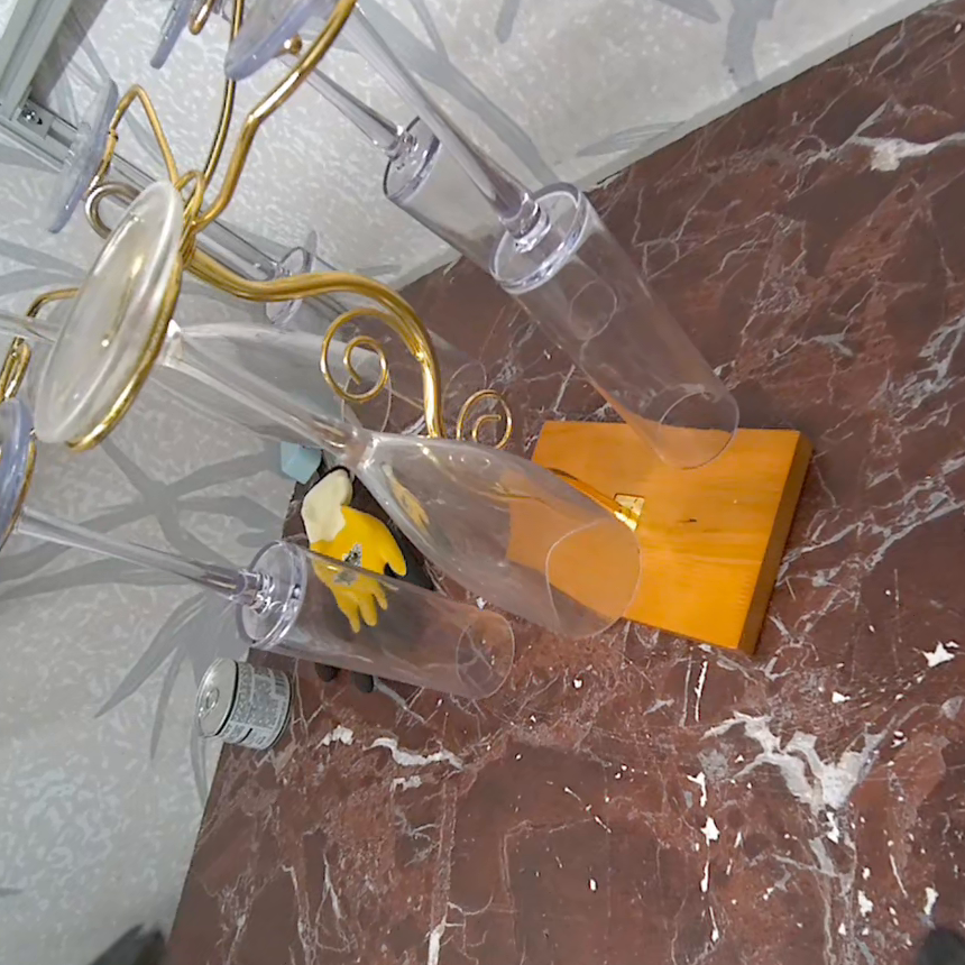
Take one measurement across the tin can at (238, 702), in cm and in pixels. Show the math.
Actual size ~ 8.7 cm
Edge pixels: (200, 693), (287, 715)
Size in pixels = sqrt((287 - 200)**2 + (715 - 693)**2) = 90 px
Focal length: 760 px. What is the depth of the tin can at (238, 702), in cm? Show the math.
Distance = focal length * actual size / size in pixels = 760 * 8.7 / 90 = 73.5 cm
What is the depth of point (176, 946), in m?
0.740
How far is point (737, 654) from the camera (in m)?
0.427
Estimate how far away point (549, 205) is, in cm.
28.6
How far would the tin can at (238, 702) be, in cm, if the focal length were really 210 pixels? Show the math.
Distance = focal length * actual size / size in pixels = 210 * 8.7 / 90 = 20.3 cm
